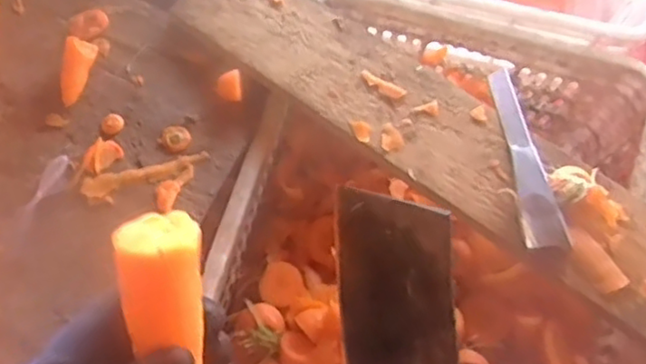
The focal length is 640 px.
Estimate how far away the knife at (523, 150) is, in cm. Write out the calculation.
Edges: (507, 70), (548, 250)
Real size across the view ≈ 15.6 cm
Size in pixels = √((548 - 507)² + (250 - 70)²) = 185 px
Depth = focal length × real size / size in pixels = 640 × 15.6 / 185 = 54.0 cm
